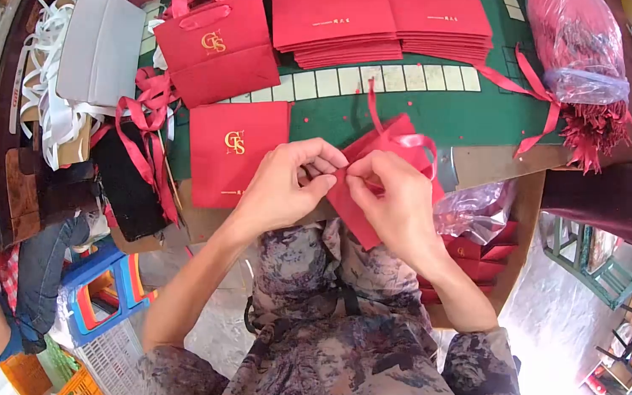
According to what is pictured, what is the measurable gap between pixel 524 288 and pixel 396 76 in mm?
1156

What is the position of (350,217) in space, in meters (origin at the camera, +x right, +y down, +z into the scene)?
(0.043, 0.026, 0.331)

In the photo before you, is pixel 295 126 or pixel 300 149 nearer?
pixel 300 149

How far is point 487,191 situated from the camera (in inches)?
23.66

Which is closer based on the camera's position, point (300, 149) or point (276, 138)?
point (300, 149)

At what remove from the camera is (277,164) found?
24.7 centimetres

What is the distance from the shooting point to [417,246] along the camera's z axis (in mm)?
243

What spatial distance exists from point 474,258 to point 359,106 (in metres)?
0.693

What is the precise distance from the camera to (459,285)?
26.2 centimetres

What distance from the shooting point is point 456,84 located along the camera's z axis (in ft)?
1.031

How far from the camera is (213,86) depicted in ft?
1.021

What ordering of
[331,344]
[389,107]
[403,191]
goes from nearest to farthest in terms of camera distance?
[403,191]
[331,344]
[389,107]

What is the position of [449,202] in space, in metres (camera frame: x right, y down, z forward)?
(0.378, 0.015, 0.674)

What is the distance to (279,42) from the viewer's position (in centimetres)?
26.2

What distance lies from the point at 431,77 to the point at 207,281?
388mm

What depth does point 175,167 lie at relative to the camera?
366 mm

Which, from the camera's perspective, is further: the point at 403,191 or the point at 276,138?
the point at 276,138

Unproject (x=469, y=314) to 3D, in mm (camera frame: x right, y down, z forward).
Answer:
(199, 154, 273)

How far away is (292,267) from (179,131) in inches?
11.44

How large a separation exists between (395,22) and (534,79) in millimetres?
260

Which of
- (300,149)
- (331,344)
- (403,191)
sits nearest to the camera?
(403,191)

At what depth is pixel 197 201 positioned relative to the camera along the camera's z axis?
1.142 feet

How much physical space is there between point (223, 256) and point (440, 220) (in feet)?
2.143
